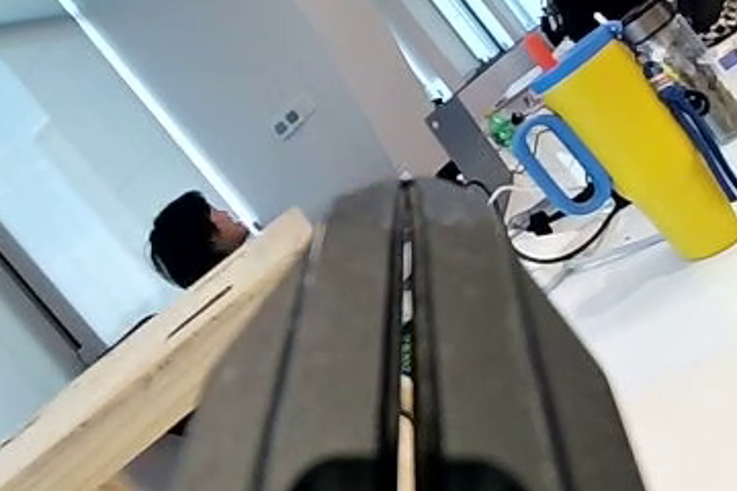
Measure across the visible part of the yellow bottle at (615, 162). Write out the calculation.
Actual size ~ 18.9 cm
Edges: (554, 70), (673, 247)
Apparent size = sqrt((673 - 554)**2 + (247 - 70)**2) = 213 px
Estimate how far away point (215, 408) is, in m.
0.063
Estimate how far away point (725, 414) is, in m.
0.353
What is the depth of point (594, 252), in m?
0.687
